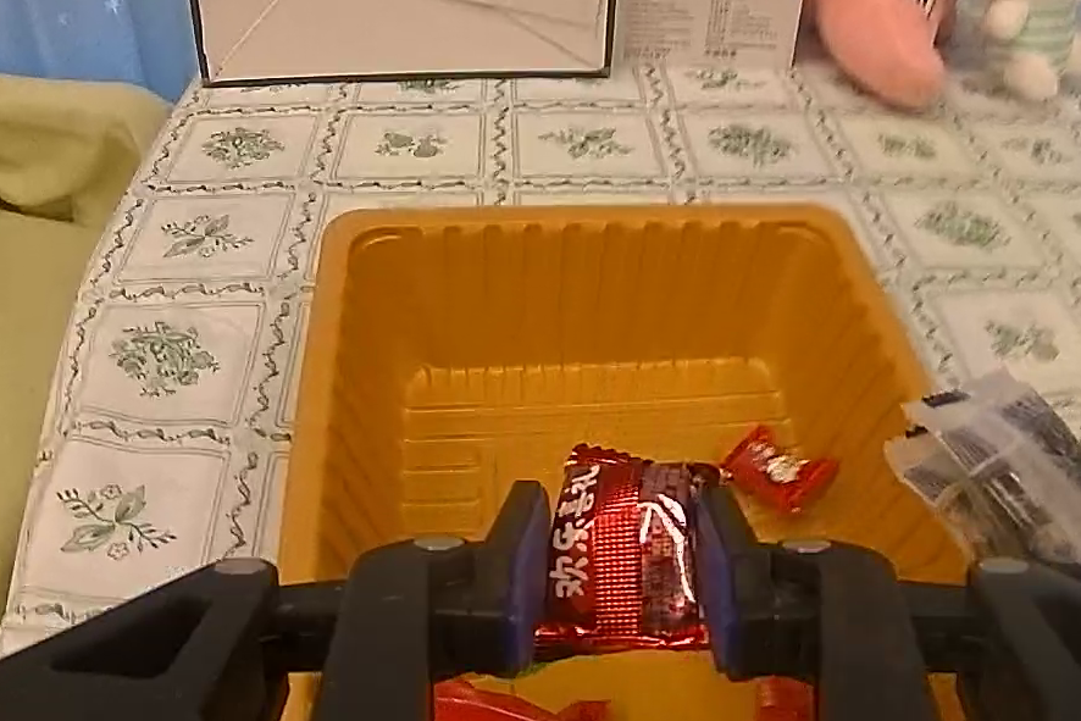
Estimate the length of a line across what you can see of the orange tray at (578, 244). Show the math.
Real span ≈ 21.1 cm
Edges: (298, 392), (922, 392)
Apparent span = 922 - 298 = 624 px
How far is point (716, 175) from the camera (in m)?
0.514
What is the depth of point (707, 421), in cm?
37.4
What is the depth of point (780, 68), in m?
0.625
